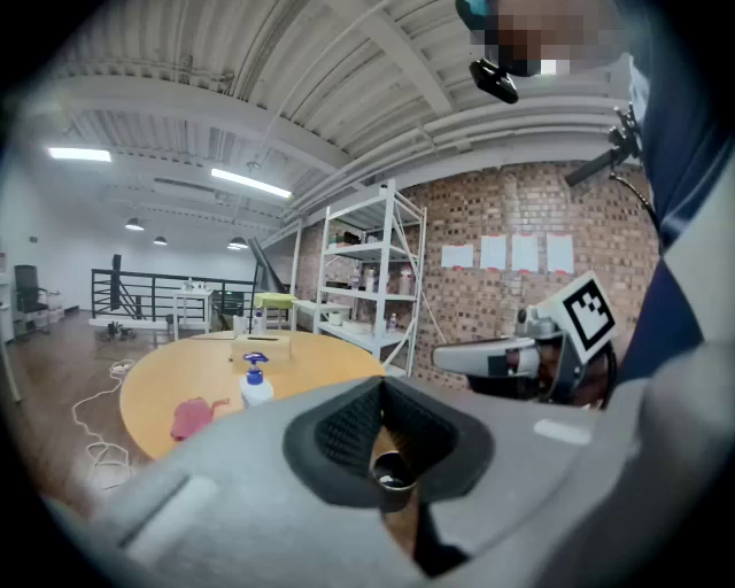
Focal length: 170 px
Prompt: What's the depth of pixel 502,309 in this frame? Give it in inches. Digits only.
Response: 46.5

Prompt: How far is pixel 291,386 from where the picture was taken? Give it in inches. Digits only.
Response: 21.2

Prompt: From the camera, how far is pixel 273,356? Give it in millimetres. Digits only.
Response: 626

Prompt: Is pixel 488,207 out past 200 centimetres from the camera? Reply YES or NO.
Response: NO.

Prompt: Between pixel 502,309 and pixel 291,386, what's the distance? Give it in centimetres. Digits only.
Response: 146.8

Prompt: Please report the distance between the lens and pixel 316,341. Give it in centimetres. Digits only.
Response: 100.5

